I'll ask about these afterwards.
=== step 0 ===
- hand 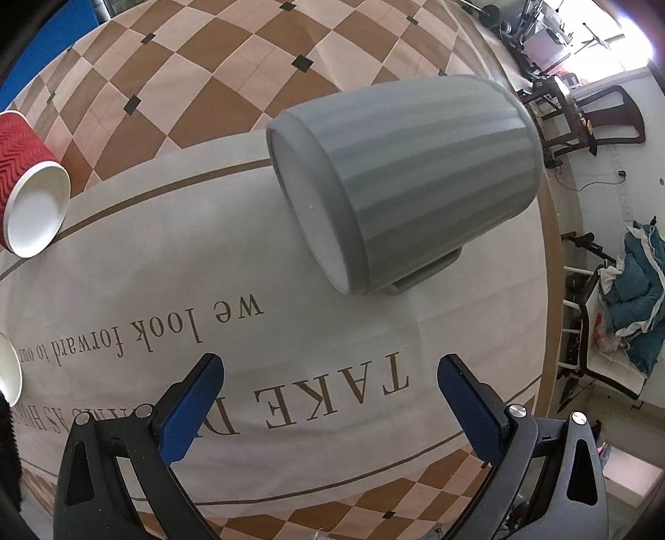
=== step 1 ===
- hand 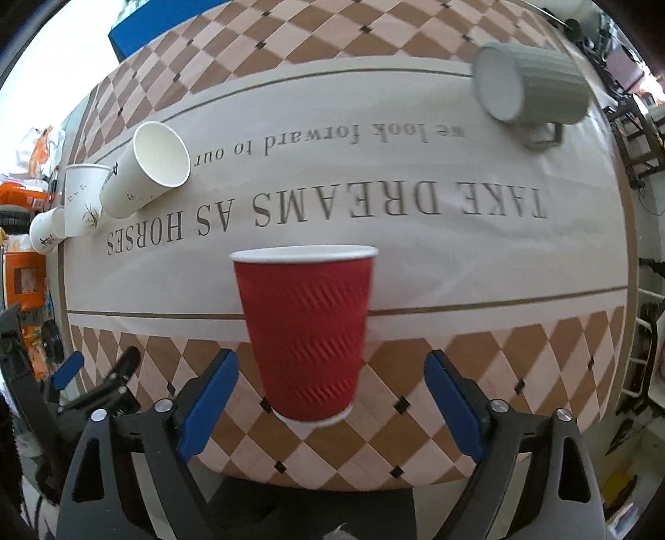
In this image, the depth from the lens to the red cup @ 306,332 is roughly 123 mm.
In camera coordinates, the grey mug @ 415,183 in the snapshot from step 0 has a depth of 63 mm.
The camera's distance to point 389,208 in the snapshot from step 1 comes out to 192 mm.
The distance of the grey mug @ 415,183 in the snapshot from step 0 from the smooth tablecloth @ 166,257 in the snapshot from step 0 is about 129 mm.
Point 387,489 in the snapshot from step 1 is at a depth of 206 mm.
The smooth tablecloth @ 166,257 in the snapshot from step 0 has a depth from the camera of 121 mm.
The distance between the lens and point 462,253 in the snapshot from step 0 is 161 mm.
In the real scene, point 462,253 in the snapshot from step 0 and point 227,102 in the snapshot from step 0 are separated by 184 mm, point to point.
